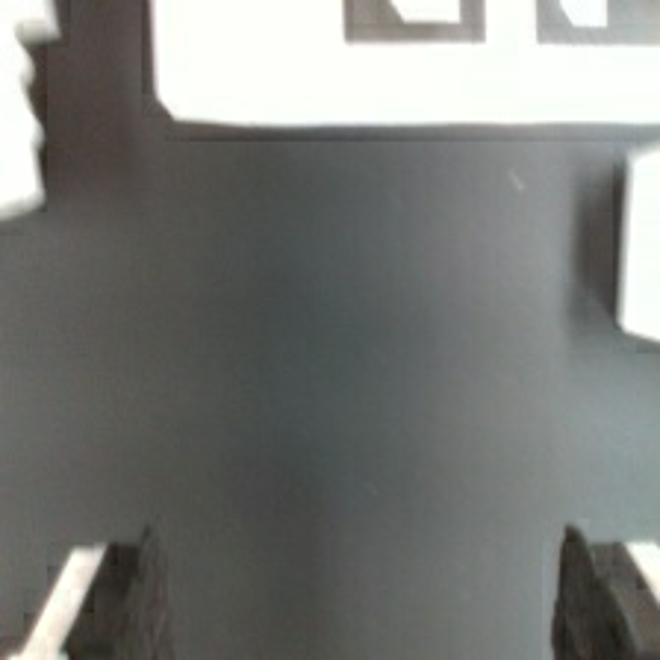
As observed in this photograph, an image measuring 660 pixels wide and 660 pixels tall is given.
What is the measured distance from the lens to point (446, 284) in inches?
6.71

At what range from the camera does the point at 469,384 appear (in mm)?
173

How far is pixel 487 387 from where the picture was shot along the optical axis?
174 mm

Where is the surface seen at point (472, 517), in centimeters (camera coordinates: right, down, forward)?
(5.2, 4.1, 17.6)

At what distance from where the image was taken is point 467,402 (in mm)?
173

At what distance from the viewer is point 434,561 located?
0.175 meters

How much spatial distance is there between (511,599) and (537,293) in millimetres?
66

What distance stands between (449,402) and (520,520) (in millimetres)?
38

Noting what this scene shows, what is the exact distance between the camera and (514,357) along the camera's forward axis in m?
0.174

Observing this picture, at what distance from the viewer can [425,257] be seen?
169mm

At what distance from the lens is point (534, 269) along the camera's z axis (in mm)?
173

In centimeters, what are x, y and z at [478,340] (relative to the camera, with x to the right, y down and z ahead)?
(5.3, 0.3, 17.3)

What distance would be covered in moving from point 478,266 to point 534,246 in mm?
21

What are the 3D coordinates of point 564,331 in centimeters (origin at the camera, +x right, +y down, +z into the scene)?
(8.6, 0.1, 17.5)

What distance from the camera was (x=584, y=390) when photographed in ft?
0.582
